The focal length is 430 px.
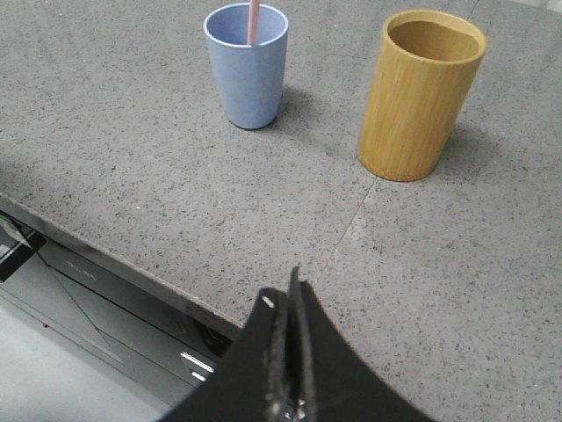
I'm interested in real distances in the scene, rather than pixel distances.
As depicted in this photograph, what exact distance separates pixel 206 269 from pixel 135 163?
0.149 m

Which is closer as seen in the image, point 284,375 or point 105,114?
point 284,375

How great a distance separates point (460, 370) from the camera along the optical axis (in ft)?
1.002

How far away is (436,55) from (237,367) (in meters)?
0.379

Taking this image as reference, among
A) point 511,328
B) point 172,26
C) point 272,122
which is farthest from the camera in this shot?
point 172,26

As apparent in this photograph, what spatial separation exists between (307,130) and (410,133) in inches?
5.02

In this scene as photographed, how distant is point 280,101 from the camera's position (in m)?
0.499

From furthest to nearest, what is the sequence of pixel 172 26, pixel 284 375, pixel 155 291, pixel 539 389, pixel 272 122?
pixel 172 26, pixel 272 122, pixel 155 291, pixel 539 389, pixel 284 375

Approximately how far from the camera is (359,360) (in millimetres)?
78

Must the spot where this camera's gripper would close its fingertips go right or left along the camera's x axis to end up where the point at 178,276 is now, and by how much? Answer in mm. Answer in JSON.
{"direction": "left", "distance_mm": 84}

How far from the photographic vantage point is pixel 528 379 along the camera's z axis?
11.87 inches

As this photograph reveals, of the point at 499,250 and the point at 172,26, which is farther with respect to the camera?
the point at 172,26

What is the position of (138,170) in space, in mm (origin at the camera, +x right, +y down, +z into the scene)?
(-138, -29, 427)

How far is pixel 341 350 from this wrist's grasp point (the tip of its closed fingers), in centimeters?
3.7

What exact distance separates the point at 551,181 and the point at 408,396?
0.865ft

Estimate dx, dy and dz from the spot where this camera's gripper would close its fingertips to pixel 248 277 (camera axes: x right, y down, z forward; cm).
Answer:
(-2.7, 3.0, 23.5)

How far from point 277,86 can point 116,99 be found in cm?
19.7

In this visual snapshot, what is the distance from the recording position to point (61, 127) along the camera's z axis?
0.468 m

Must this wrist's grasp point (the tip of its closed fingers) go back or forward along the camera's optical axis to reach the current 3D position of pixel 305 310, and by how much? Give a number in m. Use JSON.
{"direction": "back", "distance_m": 0.020}

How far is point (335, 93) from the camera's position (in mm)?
510

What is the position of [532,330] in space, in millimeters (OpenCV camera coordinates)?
(189, 96, 325)

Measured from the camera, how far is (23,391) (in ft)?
3.678

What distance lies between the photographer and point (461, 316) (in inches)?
13.04

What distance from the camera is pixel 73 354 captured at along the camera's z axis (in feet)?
3.878

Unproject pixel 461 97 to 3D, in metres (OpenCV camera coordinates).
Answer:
(0.148, -0.084, 0.352)

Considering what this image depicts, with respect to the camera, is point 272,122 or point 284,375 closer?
point 284,375

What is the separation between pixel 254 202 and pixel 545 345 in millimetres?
255
